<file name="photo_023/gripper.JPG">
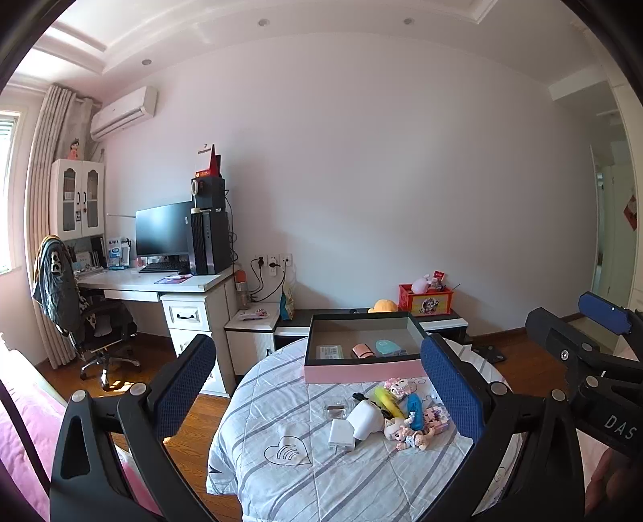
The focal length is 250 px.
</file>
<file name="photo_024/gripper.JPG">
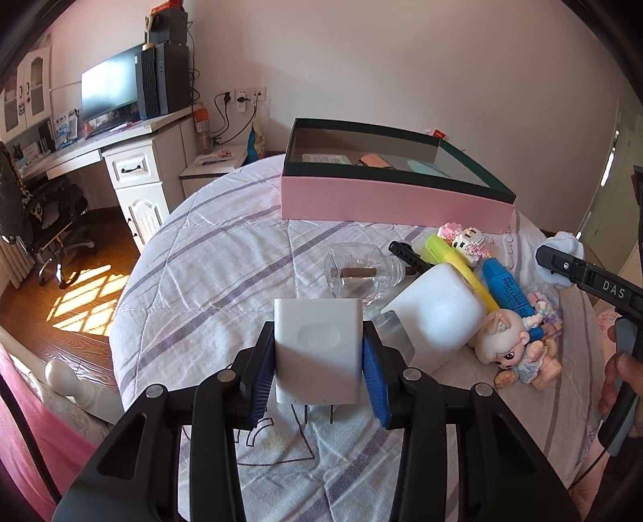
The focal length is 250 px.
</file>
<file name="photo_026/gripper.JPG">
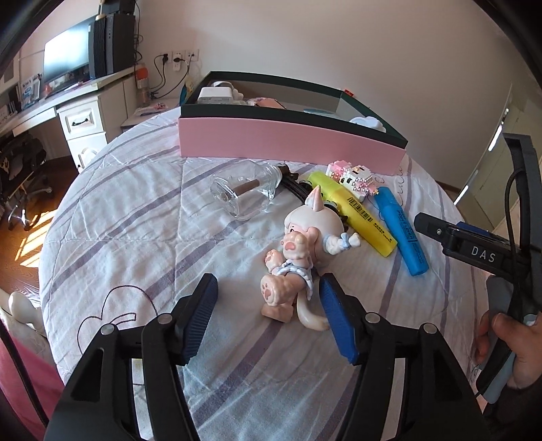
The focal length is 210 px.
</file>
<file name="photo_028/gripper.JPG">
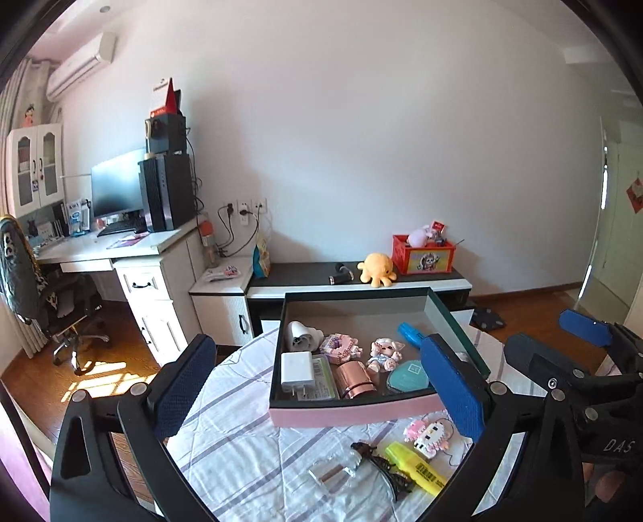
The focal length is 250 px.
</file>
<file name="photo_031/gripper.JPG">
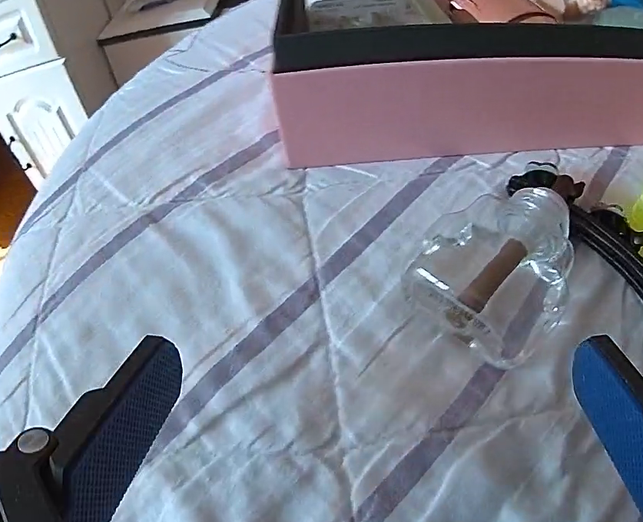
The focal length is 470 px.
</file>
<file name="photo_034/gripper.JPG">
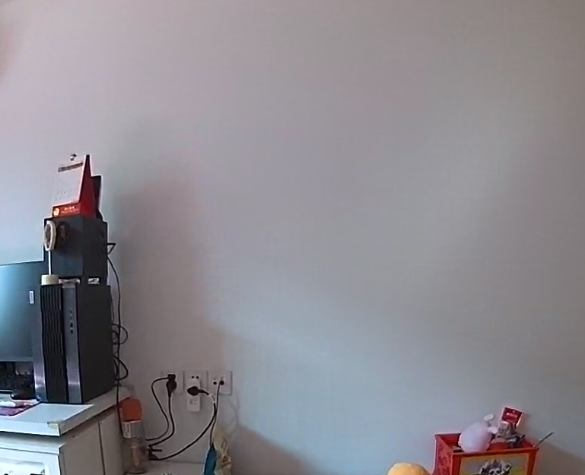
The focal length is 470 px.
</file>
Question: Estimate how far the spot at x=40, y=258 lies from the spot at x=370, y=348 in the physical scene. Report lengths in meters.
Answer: Just about 1.28 metres.

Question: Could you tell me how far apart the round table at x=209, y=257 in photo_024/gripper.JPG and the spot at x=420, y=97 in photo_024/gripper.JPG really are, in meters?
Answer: About 1.45 metres.

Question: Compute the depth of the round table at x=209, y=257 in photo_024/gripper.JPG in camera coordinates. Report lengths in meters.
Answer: Its depth is about 0.18 metres.

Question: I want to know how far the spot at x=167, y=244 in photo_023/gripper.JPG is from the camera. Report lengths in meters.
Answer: 1.48 metres, roughly.

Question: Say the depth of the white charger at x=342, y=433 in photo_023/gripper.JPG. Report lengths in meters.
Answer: I'd estimate 0.30 metres.

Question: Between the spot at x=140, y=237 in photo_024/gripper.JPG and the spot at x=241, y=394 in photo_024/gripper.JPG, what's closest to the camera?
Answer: The spot at x=241, y=394 in photo_024/gripper.JPG is nearer the lens.

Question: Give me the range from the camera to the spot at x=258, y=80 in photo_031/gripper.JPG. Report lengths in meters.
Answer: It's about 0.23 metres away.

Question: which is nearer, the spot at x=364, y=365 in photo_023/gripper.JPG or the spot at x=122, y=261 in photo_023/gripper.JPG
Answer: The spot at x=364, y=365 in photo_023/gripper.JPG is closest.

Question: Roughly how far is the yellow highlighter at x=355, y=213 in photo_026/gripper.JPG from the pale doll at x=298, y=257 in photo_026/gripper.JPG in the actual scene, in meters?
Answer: Roughly 0.09 metres in a straight line.

